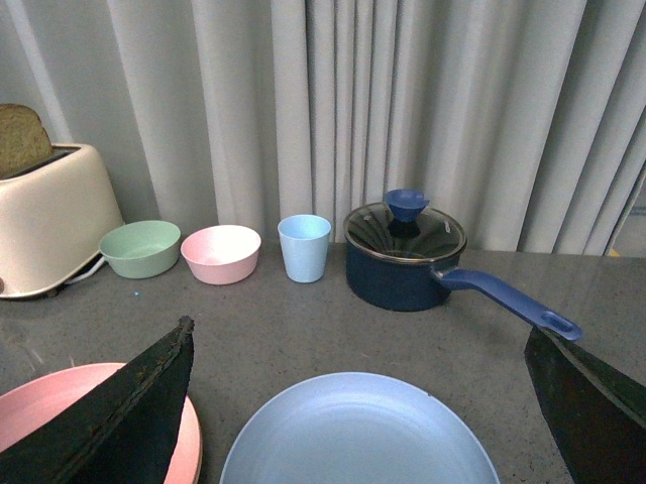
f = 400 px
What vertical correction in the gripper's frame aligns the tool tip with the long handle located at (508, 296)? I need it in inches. 7.2 down
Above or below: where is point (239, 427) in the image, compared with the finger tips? below
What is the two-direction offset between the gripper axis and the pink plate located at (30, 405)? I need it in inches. 11.2 to the left and 9.8 down
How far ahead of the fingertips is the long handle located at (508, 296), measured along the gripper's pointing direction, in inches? 10.2
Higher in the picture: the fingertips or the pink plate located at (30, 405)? the fingertips
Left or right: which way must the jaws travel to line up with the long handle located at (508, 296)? right
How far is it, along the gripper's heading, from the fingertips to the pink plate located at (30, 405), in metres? 0.174
